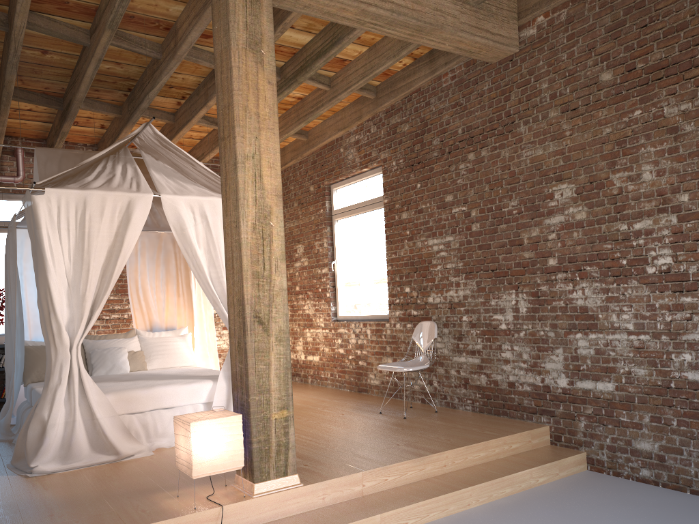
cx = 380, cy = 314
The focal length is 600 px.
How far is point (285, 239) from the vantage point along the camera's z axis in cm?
889

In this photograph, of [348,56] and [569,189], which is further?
[348,56]

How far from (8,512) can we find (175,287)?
4.04 m

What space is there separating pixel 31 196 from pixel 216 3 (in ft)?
6.58

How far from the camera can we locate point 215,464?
3.47m

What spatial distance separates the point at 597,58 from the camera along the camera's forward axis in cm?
452

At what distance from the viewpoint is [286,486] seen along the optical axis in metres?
3.70

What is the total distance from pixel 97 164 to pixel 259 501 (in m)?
3.38

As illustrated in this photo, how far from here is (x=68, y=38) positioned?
4.94m

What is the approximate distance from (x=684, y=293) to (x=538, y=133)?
1813mm

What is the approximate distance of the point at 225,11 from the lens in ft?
11.7

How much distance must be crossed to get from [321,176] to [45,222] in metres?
4.04

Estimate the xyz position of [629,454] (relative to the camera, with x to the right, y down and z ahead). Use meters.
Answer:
(1.86, 1.04, 4.48)

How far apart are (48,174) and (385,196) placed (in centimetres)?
334

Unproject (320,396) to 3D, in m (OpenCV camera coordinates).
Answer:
(-0.71, 1.00, 7.31)

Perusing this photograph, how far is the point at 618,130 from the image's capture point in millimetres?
4406

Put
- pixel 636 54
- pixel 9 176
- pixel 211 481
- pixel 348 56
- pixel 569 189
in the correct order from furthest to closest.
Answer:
pixel 9 176
pixel 348 56
pixel 569 189
pixel 636 54
pixel 211 481

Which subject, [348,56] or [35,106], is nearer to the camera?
[348,56]

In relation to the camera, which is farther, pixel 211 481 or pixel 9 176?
pixel 9 176

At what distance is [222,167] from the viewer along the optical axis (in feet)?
12.3

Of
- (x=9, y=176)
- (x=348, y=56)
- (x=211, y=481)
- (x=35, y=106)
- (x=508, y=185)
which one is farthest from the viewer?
(x=9, y=176)

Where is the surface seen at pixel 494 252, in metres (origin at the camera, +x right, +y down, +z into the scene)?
(1.04, -0.56, 5.48)

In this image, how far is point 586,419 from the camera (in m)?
4.77
